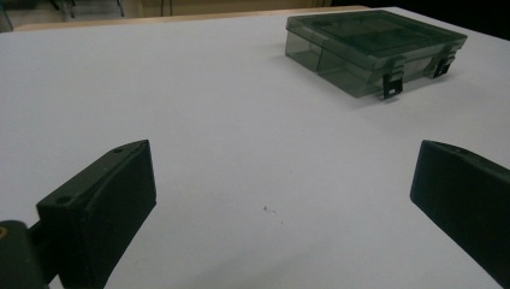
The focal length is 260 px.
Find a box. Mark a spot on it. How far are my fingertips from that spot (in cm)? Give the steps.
Where the fingertips would meet: at (278, 149), depth ≈ 11.2 cm
Box: at (374, 49), depth ≈ 26.2 cm
Forward = object depth - fingertip depth = 26.2 - 11.2 = 15.0 cm
Right of the fingertips ≈ 11.1 cm
Down from the fingertips ≈ -9.7 cm
Total distance = √(forward² + right² + down²) = √(15.0² + 11.1² + (-9.7)²) = 21.0 cm
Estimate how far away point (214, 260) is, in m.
0.130
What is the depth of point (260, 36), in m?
0.397
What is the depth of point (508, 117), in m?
0.277
